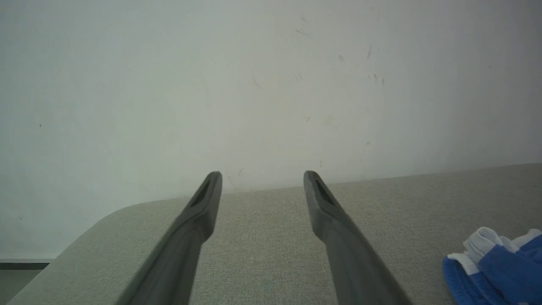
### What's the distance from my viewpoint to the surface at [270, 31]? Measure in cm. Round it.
About 44 cm.

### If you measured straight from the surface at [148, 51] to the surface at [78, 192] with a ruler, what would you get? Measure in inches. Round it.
About 20 in.

